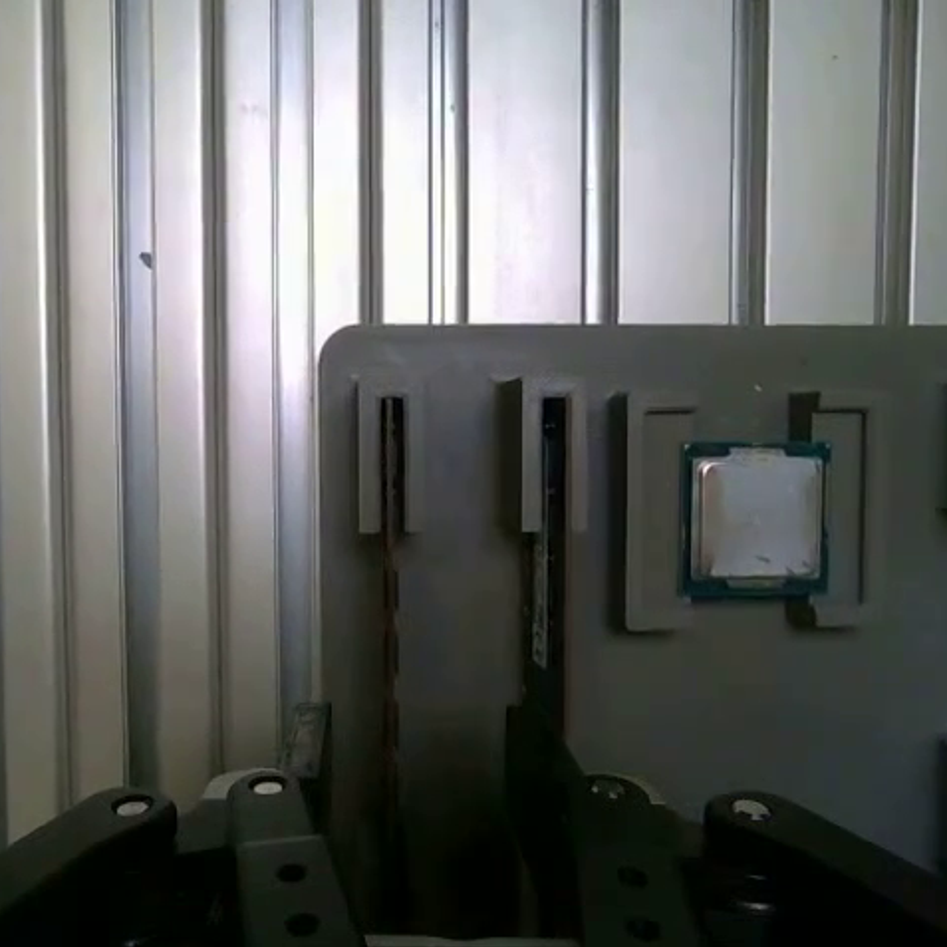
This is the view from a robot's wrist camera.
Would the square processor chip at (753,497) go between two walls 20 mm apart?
No.

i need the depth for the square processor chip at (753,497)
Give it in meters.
About 0.185 m.

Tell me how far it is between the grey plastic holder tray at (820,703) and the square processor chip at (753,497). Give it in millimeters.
About 61 mm.

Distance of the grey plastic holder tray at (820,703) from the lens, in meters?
About 0.200 m.

